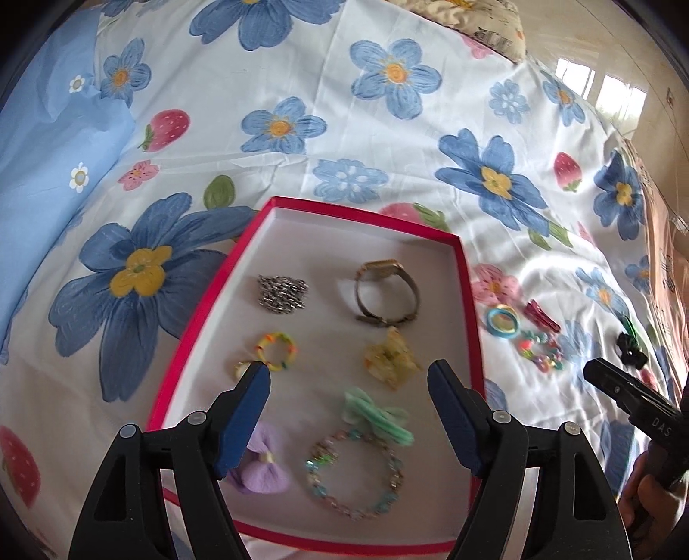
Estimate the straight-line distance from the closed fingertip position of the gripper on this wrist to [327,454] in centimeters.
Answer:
6.9

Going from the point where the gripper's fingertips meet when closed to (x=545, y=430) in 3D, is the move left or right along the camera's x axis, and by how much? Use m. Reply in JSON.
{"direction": "right", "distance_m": 0.062}

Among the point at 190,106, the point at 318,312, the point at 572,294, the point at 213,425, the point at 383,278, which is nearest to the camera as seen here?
the point at 213,425

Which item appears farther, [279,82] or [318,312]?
[279,82]

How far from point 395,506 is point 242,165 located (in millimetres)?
441

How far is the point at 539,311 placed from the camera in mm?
266

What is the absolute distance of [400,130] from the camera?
41.3 cm

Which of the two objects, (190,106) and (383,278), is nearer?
(383,278)

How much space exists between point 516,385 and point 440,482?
119mm

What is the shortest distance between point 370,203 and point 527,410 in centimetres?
31.4

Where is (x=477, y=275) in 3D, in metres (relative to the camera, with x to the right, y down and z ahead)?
(0.157, -0.025, 0.298)

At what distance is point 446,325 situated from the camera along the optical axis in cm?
22.6

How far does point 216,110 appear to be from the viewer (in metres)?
0.346

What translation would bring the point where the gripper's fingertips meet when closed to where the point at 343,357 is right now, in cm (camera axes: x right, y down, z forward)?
(-0.4, 1.2, 6.4)

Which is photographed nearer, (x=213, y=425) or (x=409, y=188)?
(x=213, y=425)

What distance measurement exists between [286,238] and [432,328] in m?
0.167

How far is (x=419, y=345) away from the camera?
0.210 metres

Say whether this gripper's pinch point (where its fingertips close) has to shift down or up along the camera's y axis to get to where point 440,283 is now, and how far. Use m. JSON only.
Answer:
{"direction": "up", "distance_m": 0.046}

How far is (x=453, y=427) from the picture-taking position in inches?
2.91

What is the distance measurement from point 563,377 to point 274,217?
1.226 ft

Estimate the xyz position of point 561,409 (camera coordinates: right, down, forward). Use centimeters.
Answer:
(22.0, 11.8, 19.0)

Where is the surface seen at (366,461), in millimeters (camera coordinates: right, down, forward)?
(11, 108, 148)

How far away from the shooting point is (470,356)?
193 mm

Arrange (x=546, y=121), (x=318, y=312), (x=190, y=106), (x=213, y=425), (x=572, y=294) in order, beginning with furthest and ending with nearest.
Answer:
1. (x=546, y=121)
2. (x=190, y=106)
3. (x=572, y=294)
4. (x=318, y=312)
5. (x=213, y=425)

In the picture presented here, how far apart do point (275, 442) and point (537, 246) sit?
0.447 meters

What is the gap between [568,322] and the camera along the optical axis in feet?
0.880

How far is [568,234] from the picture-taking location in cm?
42.7
